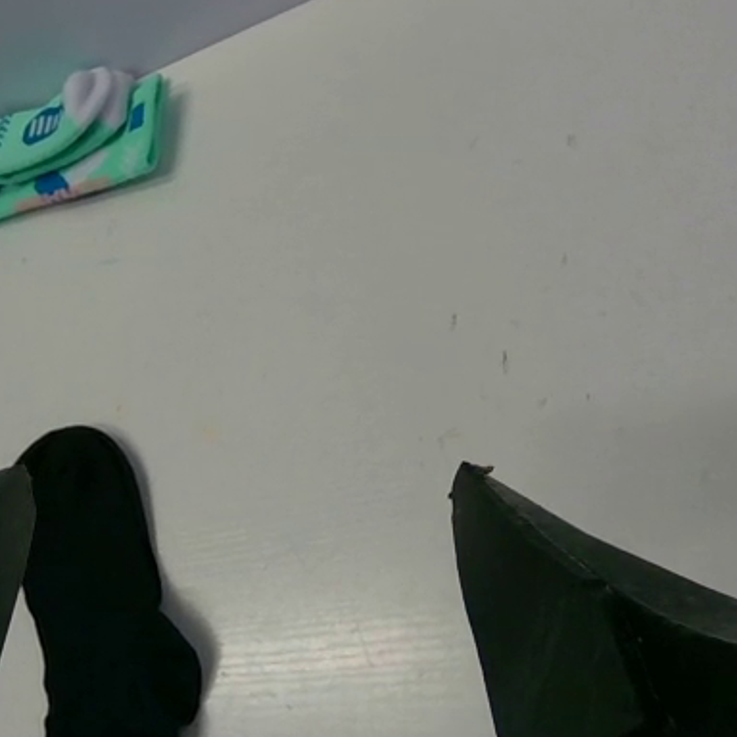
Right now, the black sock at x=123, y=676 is 282 millimetres from the gripper tips.
